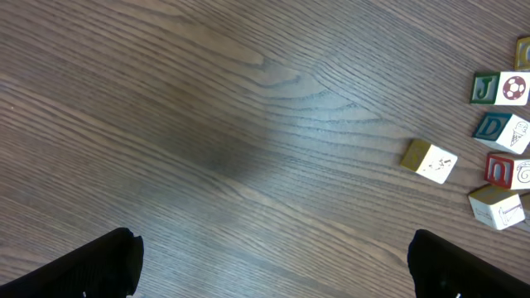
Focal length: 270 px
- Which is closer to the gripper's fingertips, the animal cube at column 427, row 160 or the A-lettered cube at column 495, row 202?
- the animal cube
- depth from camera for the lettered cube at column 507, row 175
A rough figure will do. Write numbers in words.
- ten inches
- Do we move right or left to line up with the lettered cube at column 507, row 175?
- right
